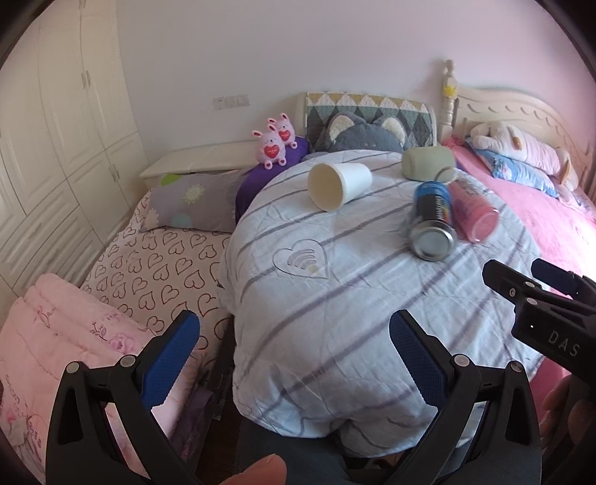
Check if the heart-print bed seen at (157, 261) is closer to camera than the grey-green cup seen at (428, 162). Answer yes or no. No
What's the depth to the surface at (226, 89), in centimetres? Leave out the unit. 118.2
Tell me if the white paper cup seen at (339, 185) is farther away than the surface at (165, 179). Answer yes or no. No
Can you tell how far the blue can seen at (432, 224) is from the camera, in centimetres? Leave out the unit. 22.9
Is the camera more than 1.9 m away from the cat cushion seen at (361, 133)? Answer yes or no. No
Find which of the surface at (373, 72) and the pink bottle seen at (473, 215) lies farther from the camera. surface at (373, 72)
